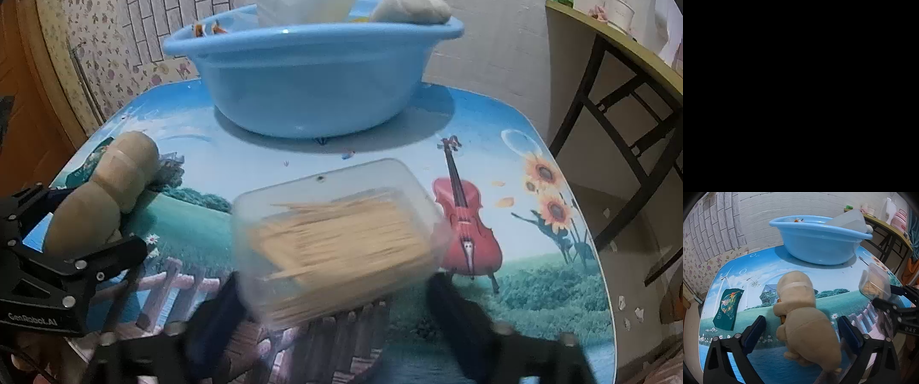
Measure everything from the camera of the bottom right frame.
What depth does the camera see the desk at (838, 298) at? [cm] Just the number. 14
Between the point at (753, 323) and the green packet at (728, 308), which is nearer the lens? point at (753, 323)
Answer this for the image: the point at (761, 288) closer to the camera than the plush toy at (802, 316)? Nope
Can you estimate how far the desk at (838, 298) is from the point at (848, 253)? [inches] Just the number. 4
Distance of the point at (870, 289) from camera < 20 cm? Yep
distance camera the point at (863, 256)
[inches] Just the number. 10
